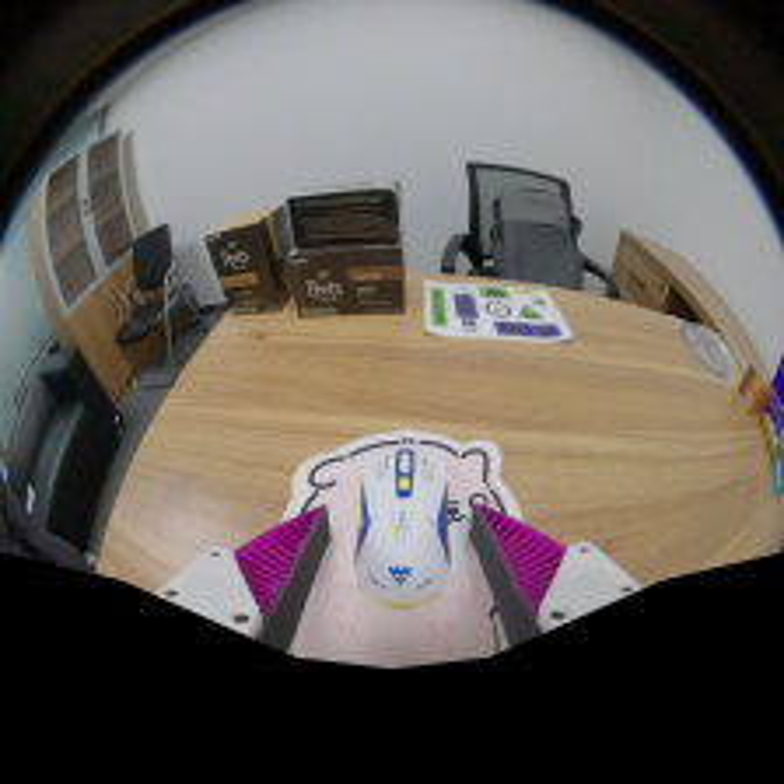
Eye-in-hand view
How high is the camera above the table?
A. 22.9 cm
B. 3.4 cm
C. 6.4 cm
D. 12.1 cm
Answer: A
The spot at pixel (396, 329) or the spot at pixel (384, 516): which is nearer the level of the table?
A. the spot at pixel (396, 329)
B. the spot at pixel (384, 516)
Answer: A
